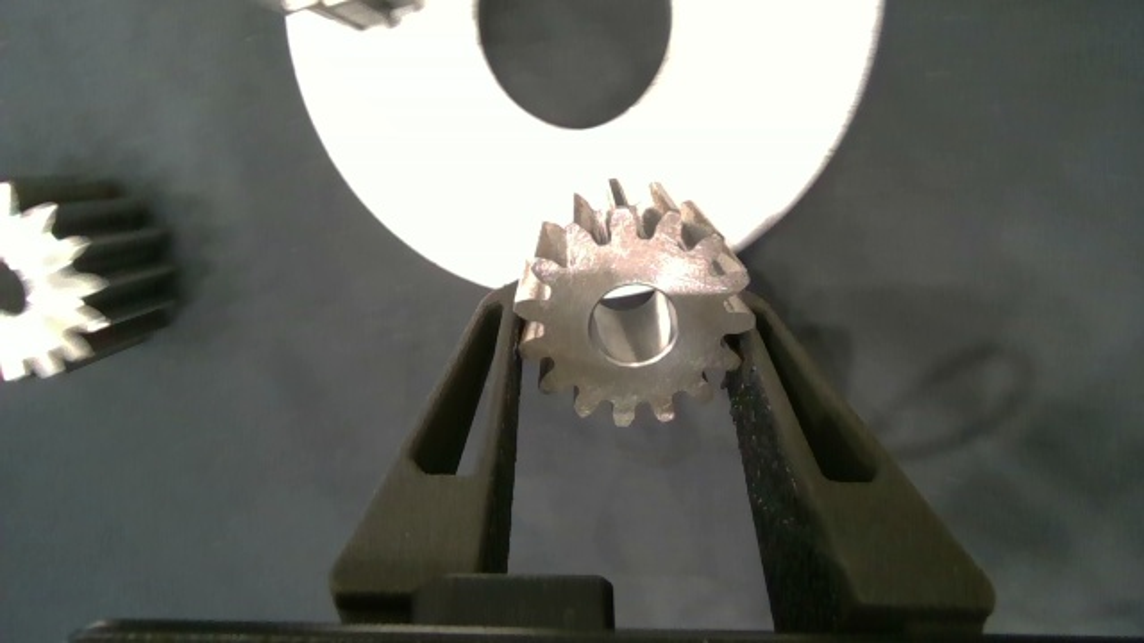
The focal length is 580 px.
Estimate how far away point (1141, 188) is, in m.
0.149
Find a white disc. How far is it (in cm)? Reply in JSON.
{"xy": [789, 145], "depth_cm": 14.7}
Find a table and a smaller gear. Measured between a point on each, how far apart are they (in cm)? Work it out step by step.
Table: at (215, 465), depth ≈ 18.8 cm
Smaller gear: at (630, 383), depth ≈ 10.7 cm
Offset across the image ≈ 13.2 cm
Depth offset = 18.8 − 10.7 = 8.1 cm
Distance = √(offset across the image² + depth offset²) = √(13.2² + 8.1²) = 15.5 cm
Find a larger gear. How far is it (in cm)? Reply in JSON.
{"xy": [52, 288], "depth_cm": 14.4}
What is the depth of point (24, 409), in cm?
18.7
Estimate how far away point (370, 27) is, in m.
0.143
